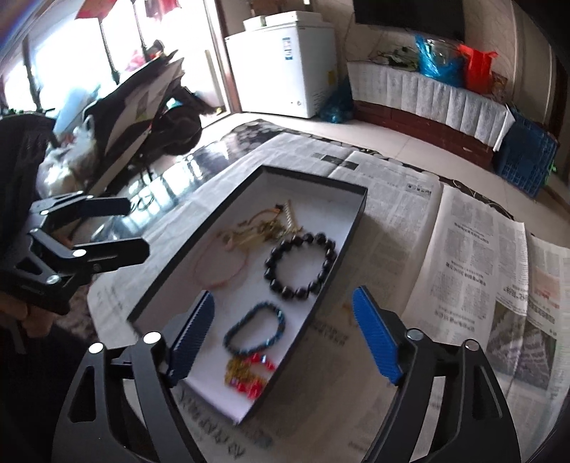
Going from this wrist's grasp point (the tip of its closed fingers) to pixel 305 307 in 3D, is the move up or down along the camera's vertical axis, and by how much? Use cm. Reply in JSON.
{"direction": "down", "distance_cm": 3.8}

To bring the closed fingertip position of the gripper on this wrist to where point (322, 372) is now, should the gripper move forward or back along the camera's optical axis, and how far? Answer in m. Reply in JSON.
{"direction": "forward", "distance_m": 0.045}

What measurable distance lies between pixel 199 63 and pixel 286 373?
8.670 ft

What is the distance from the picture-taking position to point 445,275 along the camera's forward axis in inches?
8.30

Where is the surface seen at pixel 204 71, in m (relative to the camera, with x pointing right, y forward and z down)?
(-0.864, 1.743, -1.764)

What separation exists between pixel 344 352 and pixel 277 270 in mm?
118

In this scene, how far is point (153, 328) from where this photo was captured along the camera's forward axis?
21.4 centimetres

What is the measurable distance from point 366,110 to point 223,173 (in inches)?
58.84

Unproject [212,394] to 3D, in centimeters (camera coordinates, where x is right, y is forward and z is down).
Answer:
(-7.3, 16.8, 15.8)

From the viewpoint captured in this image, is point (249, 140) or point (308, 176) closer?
point (308, 176)

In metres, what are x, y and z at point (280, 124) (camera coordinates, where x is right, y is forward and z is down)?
(-0.039, 1.609, -0.896)

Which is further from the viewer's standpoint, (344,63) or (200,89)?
(200,89)

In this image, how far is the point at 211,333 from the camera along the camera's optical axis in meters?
0.21

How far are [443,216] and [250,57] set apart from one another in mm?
1882

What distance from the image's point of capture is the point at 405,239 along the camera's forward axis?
253 mm

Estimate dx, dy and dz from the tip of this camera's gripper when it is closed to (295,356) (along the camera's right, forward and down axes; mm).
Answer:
(9, 60, 80)

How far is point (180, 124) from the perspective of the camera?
120.9 cm

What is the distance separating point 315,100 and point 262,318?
1.75 metres

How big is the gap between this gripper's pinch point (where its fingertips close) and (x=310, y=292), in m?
0.10

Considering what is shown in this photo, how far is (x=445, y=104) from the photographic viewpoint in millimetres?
925

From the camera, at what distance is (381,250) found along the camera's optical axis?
0.818 ft

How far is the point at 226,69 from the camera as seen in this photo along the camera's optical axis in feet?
5.22

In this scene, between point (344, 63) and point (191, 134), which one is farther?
point (344, 63)

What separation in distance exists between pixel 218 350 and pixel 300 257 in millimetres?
141

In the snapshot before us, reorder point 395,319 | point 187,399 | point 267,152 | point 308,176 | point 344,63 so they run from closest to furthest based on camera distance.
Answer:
point 395,319, point 187,399, point 308,176, point 267,152, point 344,63

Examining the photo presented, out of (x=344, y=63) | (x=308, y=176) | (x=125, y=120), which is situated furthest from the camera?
(x=344, y=63)

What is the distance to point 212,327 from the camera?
0.705ft
